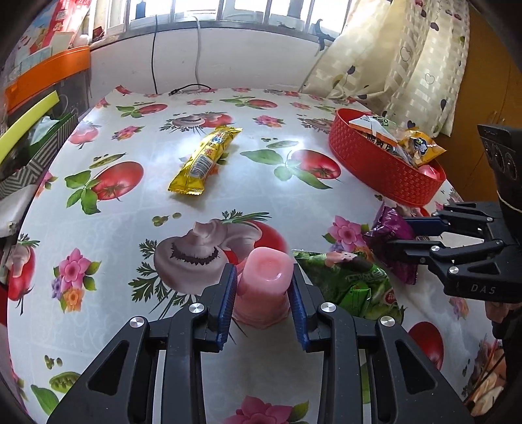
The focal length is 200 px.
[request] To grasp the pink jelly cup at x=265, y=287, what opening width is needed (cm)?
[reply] 2.5 cm
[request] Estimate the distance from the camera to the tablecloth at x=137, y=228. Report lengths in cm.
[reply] 14.6 cm
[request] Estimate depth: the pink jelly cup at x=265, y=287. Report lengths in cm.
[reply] 9.5 cm
